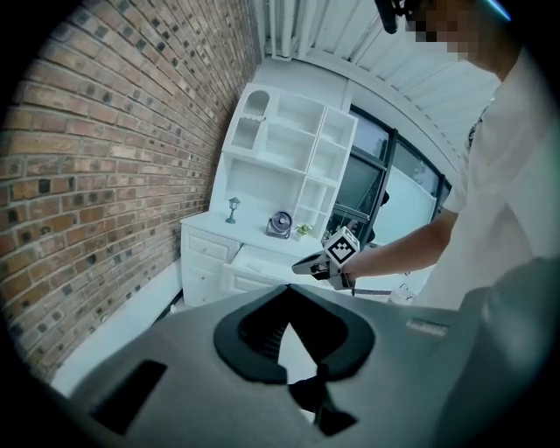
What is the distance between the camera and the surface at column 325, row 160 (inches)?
It's roughly 46.6 inches from the lens.
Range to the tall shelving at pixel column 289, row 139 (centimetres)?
111.1 centimetres from the camera.
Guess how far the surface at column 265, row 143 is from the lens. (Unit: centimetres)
It's 105.6 centimetres away.
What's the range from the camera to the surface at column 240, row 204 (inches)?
Looks like 51.4 inches.
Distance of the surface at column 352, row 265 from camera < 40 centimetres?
yes
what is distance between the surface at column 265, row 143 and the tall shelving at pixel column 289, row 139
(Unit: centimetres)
I'd say 23.0 centimetres.
